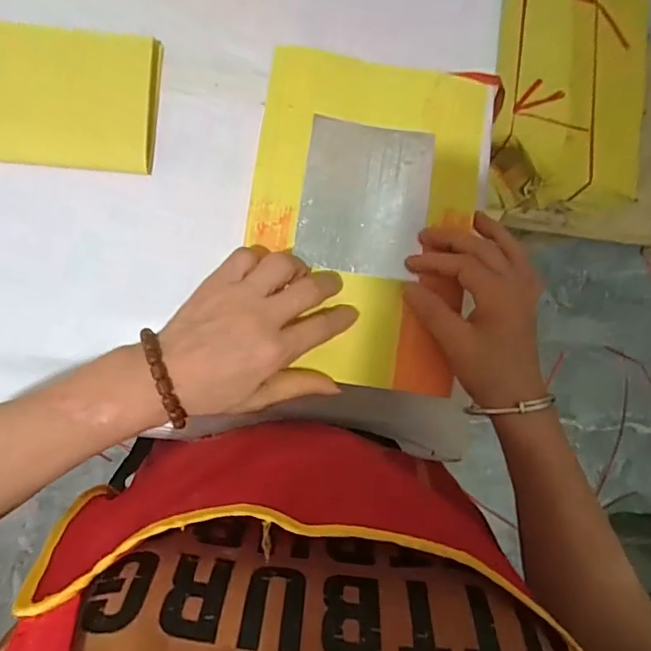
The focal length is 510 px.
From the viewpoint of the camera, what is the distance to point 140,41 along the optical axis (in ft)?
1.39

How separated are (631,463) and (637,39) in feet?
3.57

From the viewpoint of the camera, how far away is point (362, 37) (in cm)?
50.5

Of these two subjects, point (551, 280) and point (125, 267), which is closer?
point (125, 267)

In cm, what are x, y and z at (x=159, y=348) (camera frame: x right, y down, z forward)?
(-9.6, 1.3, 29.9)

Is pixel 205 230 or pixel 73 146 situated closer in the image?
pixel 73 146

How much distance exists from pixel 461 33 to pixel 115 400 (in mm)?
452

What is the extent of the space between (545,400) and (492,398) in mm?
35

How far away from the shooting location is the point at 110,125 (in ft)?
1.42

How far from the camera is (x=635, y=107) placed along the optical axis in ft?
3.82

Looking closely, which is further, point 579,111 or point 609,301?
point 609,301

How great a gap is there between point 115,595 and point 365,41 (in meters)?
0.51

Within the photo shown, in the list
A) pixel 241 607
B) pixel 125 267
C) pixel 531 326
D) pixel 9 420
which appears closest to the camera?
pixel 241 607

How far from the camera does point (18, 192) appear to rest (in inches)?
18.91

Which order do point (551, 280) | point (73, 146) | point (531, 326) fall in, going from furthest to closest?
point (551, 280) > point (73, 146) > point (531, 326)

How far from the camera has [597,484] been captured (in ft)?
4.65

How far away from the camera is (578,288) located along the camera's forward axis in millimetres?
1401

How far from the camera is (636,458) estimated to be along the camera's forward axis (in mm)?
1440

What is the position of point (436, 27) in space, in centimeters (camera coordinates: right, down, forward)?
(10.6, -28.6, 49.5)

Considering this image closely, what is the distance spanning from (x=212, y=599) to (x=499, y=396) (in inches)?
8.25

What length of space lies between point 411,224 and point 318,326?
0.11 meters

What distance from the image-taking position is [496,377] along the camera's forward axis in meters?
0.32

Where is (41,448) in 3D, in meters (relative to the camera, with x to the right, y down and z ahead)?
(-0.152, 0.065, 0.274)
